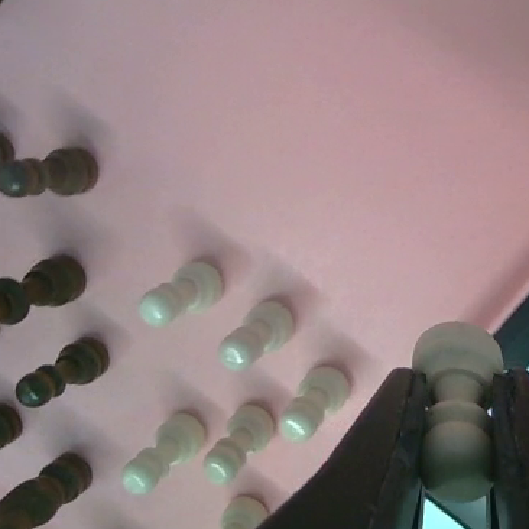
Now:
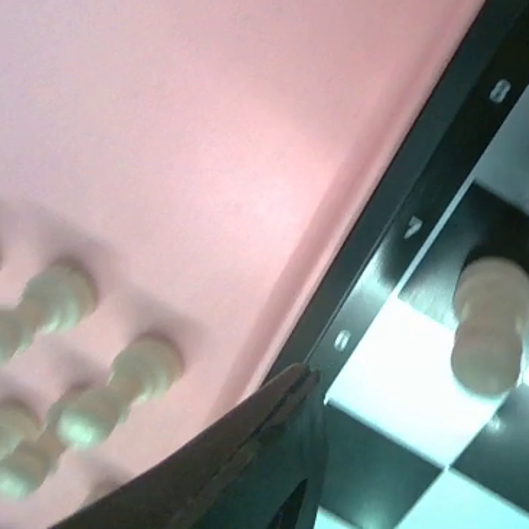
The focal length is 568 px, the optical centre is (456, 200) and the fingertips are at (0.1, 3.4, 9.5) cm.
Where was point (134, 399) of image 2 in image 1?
[325, 410]
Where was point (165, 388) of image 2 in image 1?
[340, 405]
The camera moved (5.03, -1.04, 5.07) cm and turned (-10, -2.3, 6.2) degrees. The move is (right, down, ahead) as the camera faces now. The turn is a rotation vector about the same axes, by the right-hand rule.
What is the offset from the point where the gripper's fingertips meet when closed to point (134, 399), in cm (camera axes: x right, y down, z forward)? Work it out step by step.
In image 1: (325, 410)
Lens distortion: small
Corrected for the turn = (325, 410) rotated by (10, 2.3, -6.2) degrees = (371, 313)
Parallax in x = 371 − 134 = 237 px
Pixels from centre = 371 − 456 = -85 px
Depth = (focal length × move right − pixels from centre × move ahead) / parallax = (568 × 5.03 − (-85) × 5.07) / 237 = (2857.04 − (-430.95)) / 237 = 3287.99 / 237 = 13.9 cm
Right of the camera ≈ -8.0 cm
Down from the camera ≈ 5.0 cm
From the fingertips = (right, down, depth) − fingertips = (-8.0, 5.0, 13.9) − (0.1, 3.4, 9.5) = (-8.1, 1.6, 4.4) cm
Between the fingers? no
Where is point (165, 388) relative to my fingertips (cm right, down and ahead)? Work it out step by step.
In image 1: (340, 405)
Lens distortion: small
Corrected for the turn = (340, 405) rotated by (10, 2.3, -6.2) degrees = (385, 307)
Parallax in x = 385 − 165 = 220 px
Pixels from centre = 385 − 456 = -71 px
Depth = (focal length × move right − pixels from centre × move ahead) / parallax = (568 × 5.03 − (-71) × 5.07) / 220 = (2857.04 − (-359.97)) / 220 = 3217.01 / 220 = 14.6 cm
Right of the camera = (x − centre x) × depth / focal length = (165 − 456) × 14.6 / 568 = -7.5 cm
Down from the camera = (y − centre y) × depth / focal length = (388 − 200) × 14.6 / 568 = 4.8 cm
From the fingertips = (right, down, depth) − fingertips = (-7.5, 4.8, 14.6) − (0.1, 3.4, 9.5) = (-7.6, 1.4, 5.1) cm
Between the fingers? no
